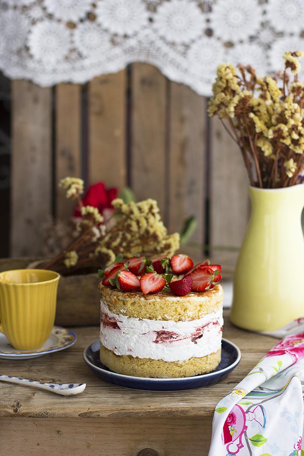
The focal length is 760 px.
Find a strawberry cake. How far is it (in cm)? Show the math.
Location: (161, 316)
Edge pixels: (101, 320), (221, 313)
Apparent span = √((221 − 101)² + (320 − 313)²) = 120 px
Actual span ≈ 14.8 cm
Distance from the camera = focal length × actual span ÷ apparent span = 760 × 14.8 ÷ 120 = 93.7 cm
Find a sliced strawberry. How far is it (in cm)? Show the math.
Location: (204, 278)
Edge pixels: (193, 282), (219, 274)
Apparent span = √((219 − 193)² + (282 − 274)²) = 27 px
Actual span ≈ 3.5 cm
Distance from the camera = focal length × actual span ÷ apparent span = 760 × 3.5 ÷ 27 = 98.5 cm
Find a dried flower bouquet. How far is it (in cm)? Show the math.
Location: (112, 233)
Edge pixels: (39, 265), (177, 233)
Apparent span = √((177 − 39)² + (265 − 233)²) = 142 px
Actual span ≈ 21.6 cm
Distance from the camera = focal length × actual span ÷ apparent span = 760 × 21.6 ÷ 142 = 115.6 cm
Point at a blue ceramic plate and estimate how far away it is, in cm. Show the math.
Location: (165, 384)
Edge pixels: (96, 373), (238, 363)
Apparent span = √((238 − 96)² + (373 − 363)²) = 142 px
Actual span ≈ 17.3 cm
Distance from the camera = focal length × actual span ÷ apparent span = 760 × 17.3 ÷ 142 = 92.6 cm
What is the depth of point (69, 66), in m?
1.591
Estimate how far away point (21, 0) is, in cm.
153.0
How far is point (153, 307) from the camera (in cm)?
92.0
